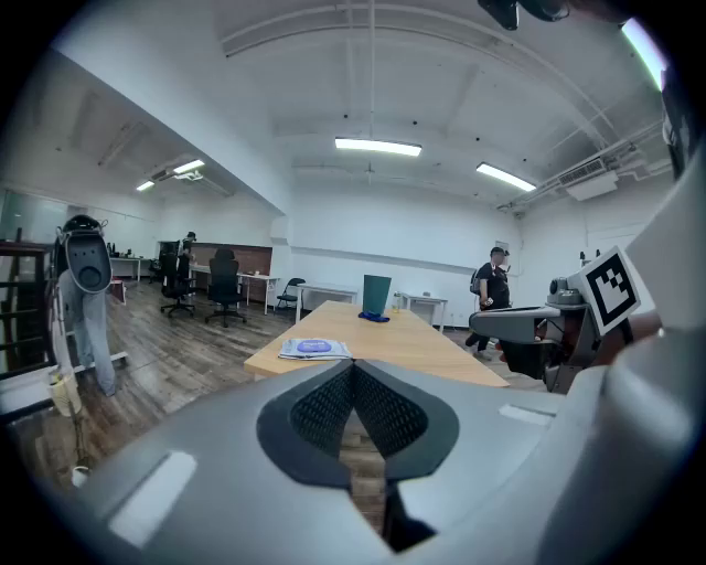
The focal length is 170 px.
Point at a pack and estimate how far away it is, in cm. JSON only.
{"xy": [313, 349], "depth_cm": 49.6}
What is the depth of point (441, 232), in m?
3.33
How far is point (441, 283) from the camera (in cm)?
340.1
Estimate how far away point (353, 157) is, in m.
2.86
